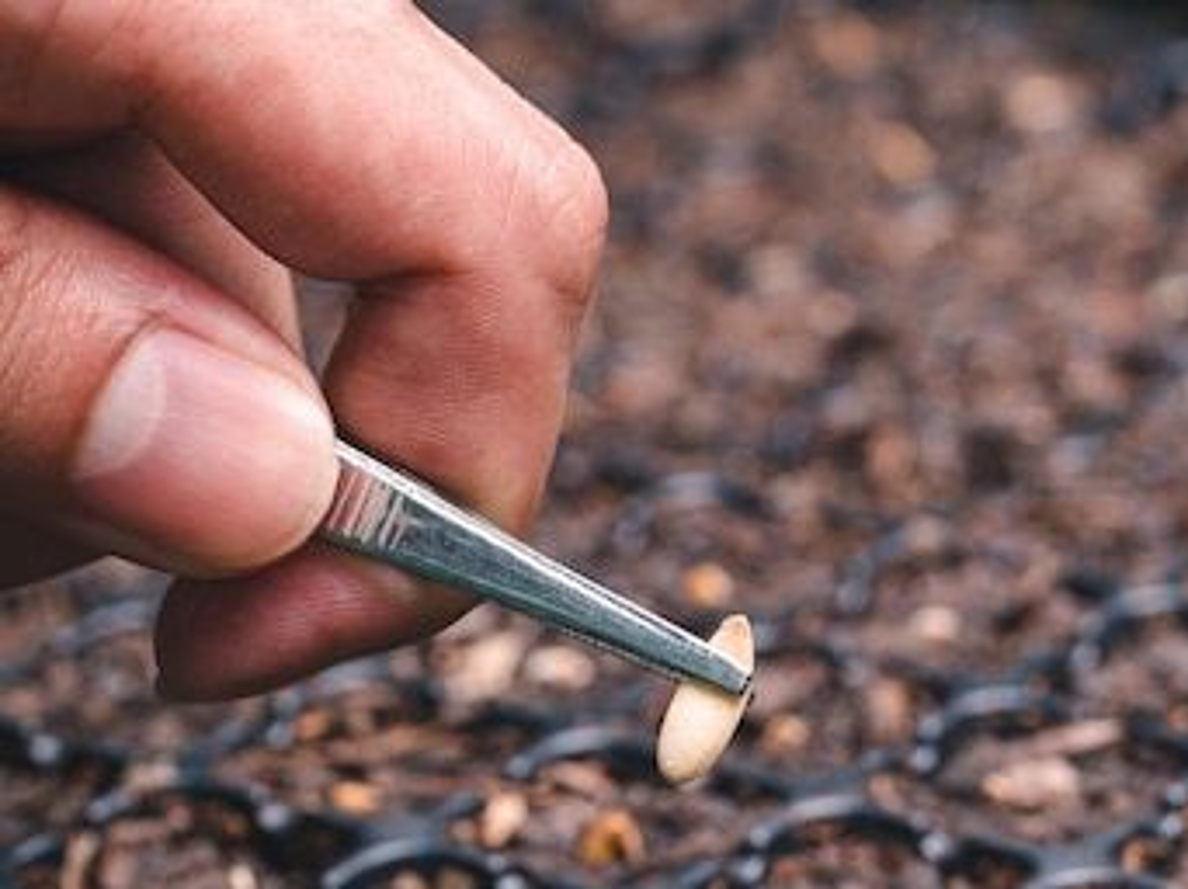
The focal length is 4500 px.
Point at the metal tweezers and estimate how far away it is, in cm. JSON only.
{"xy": [505, 571], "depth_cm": 32.7}
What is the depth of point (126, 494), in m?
0.310
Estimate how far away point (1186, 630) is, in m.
0.437
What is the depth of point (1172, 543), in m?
0.455
